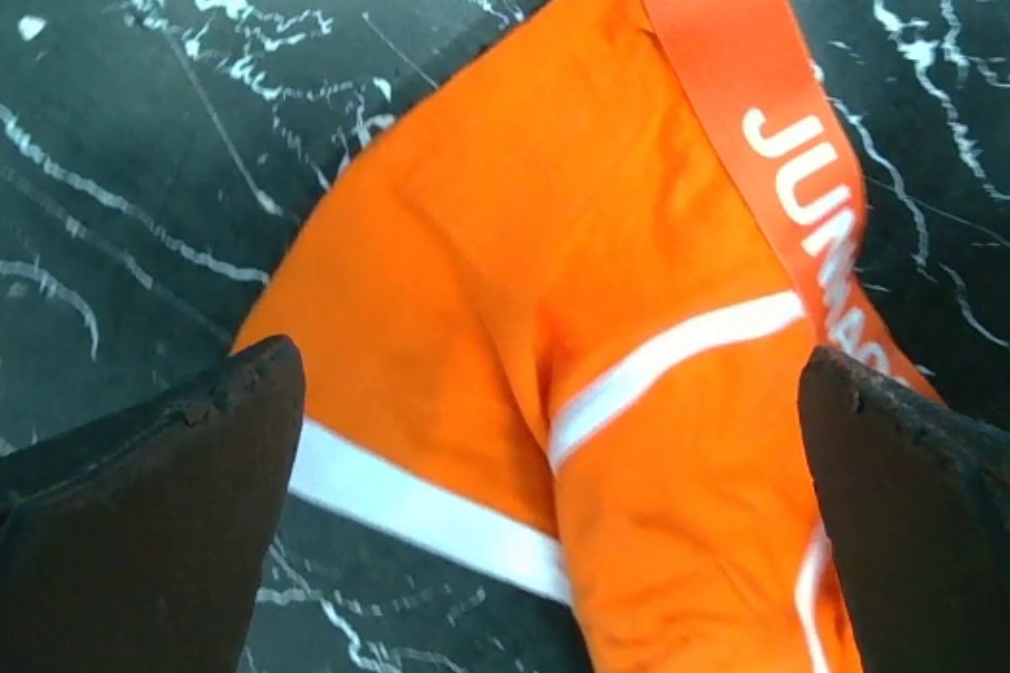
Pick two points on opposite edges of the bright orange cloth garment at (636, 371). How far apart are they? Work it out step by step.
Actual size ≈ 15.7 cm
Opposite edges: (310, 498), (855, 287)
Size in the image = √((855 - 310)² + (498 - 287)²) = 584 px
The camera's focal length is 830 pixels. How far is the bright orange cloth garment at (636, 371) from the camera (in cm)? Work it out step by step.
Depth = focal length × actual size / size in the image = 830 × 15.7 / 584 = 22.3 cm
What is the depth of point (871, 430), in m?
0.114
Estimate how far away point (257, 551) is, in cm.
12.6
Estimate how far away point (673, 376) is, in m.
0.215
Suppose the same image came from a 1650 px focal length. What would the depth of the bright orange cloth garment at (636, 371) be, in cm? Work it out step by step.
Depth = focal length × actual size / size in the image = 1650 × 15.7 / 584 = 44.4 cm
